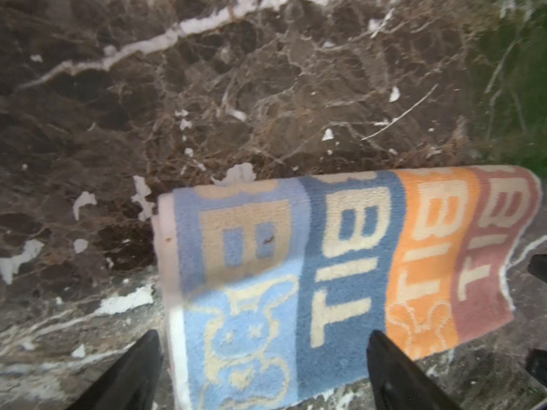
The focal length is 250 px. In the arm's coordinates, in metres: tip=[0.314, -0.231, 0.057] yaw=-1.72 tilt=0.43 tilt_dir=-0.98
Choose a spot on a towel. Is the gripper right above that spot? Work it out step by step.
Towel: at (338, 269)
Where the gripper would land: (240, 303)
Gap right in the picture ≈ 0.056 m
Gap up in the picture ≈ 0.009 m
Picture right, in the arm's axes = (cos(yaw), sin(yaw)) = (cos(-1.72), sin(-1.72)) = (-0.149, -0.989)
Picture up, in the arm's axes = (-sin(yaw), cos(yaw)) = (0.989, -0.149)
Move = gap right × picture right + gap up × picture up = 0.056 × (-0.149, -0.989) + 0.009 × (0.989, -0.149) = (0.001, -0.057) m
Target = tip + move = (0.314, -0.231) + (0.001, -0.057) = (0.315, -0.288) m
Length of the move = √(0.001² + (-0.057)²) = 0.057 m
Lined up (within 0.02 m)? 0.057 ≥ 0.02, so no
